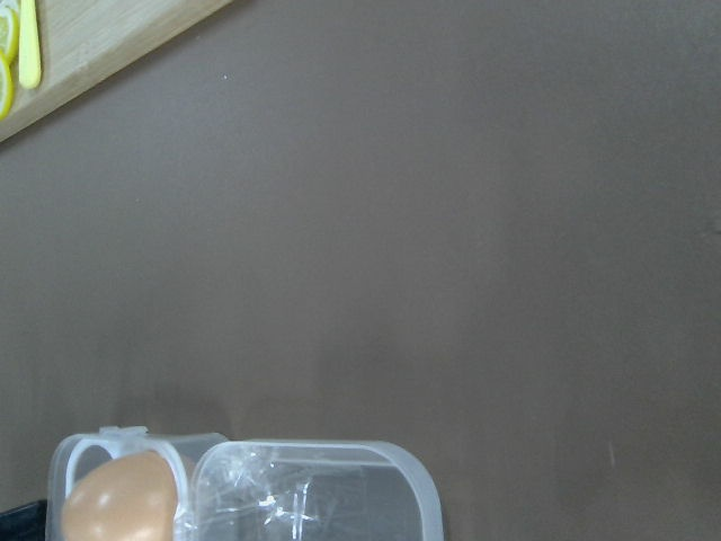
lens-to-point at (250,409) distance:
249 millimetres
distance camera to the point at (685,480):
152 millimetres
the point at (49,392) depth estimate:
350 millimetres
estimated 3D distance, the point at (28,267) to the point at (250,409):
246 millimetres
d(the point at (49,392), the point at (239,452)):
198 millimetres
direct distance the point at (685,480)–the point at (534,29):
159 millimetres
